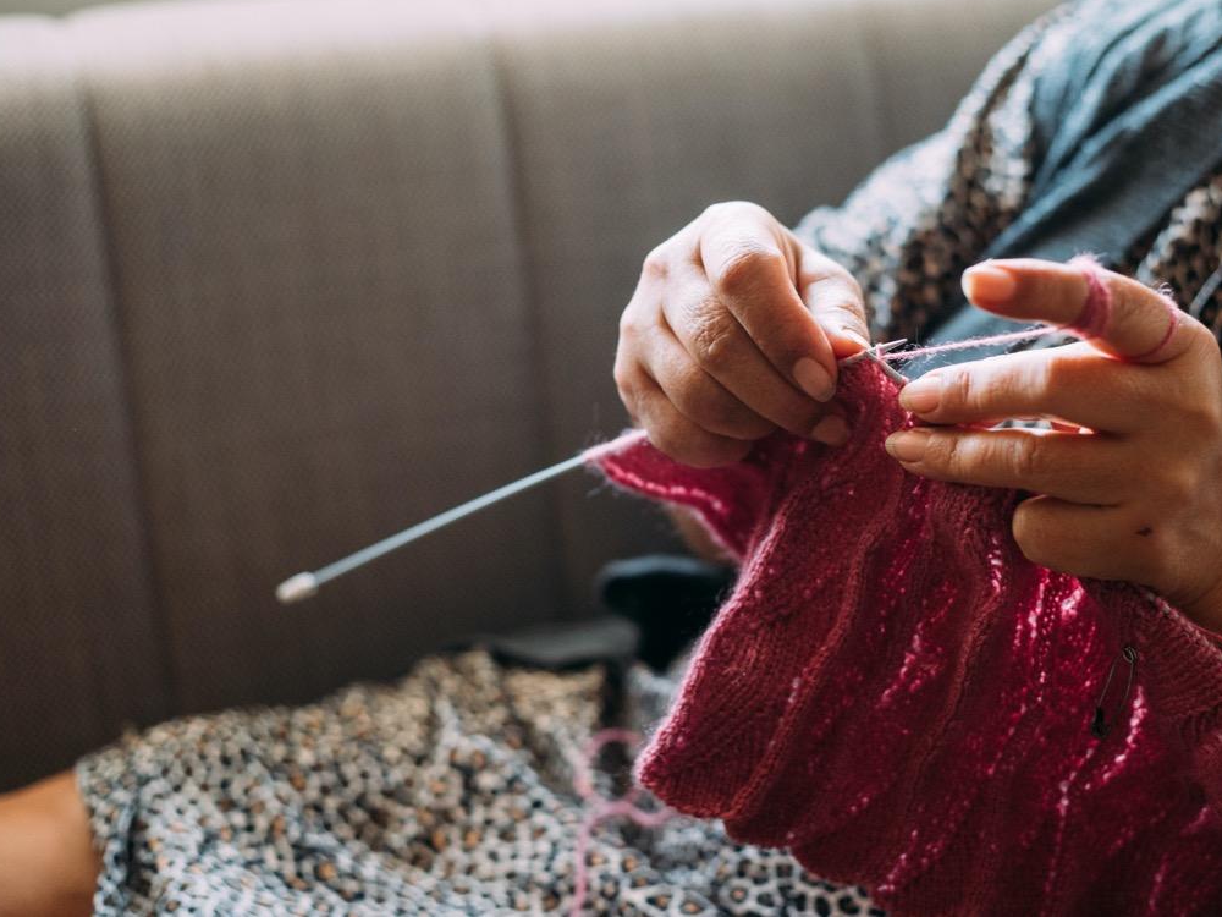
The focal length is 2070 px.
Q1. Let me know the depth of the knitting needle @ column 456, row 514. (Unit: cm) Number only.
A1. 89.0

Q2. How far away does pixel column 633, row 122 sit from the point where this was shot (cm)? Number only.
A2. 129.8

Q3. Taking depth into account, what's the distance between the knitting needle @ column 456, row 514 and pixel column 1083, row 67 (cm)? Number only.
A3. 44.1

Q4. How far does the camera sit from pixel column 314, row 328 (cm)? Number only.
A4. 123.6

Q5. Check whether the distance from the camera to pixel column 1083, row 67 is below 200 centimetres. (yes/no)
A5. Yes

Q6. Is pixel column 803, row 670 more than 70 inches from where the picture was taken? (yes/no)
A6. No

